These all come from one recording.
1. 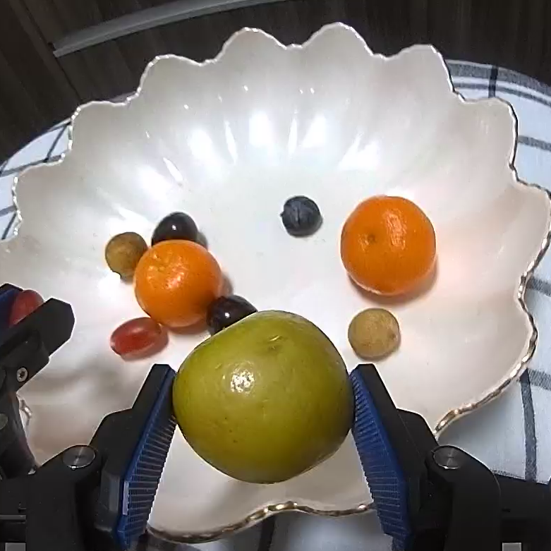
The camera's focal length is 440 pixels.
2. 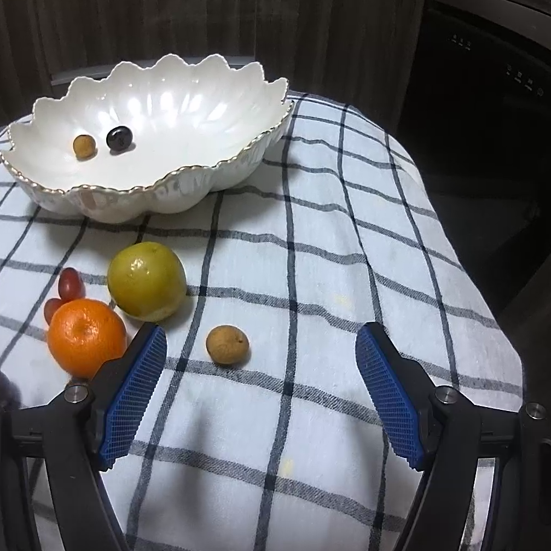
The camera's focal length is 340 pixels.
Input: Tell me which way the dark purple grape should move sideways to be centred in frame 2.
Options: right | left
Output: right
